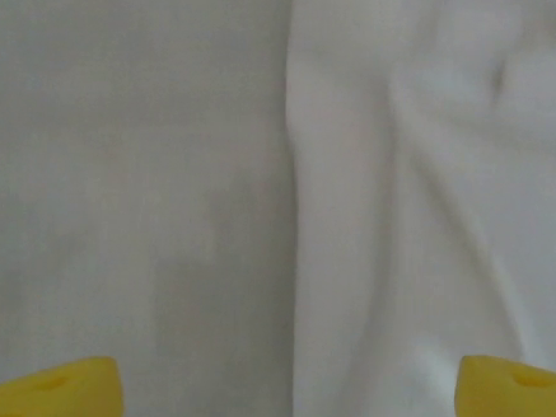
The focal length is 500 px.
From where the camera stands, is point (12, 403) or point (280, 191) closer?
point (12, 403)

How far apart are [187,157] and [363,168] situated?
6.4cm

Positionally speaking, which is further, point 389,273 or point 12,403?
point 389,273

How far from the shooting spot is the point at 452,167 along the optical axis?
0.185m

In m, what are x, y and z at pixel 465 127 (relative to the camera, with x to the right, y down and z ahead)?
(0.070, -0.030, 0.186)

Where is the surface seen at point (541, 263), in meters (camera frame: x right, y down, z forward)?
(0.100, 0.021, 0.188)

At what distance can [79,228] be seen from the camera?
176mm

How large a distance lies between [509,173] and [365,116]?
0.194ft

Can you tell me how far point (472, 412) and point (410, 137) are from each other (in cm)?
11.6

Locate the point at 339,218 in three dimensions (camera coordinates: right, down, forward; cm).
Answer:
(2.2, 0.3, 18.3)

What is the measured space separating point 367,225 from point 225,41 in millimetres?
85

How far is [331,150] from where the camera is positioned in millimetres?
182

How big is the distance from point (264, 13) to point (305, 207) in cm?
7.3

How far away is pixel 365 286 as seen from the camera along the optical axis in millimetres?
183

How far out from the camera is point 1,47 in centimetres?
17.5

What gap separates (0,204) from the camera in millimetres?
175

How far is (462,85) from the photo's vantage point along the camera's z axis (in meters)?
0.186

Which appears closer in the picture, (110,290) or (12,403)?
(12,403)

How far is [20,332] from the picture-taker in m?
0.175

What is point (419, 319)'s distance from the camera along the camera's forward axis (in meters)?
0.184

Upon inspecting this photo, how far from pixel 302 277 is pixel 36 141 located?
0.106 meters
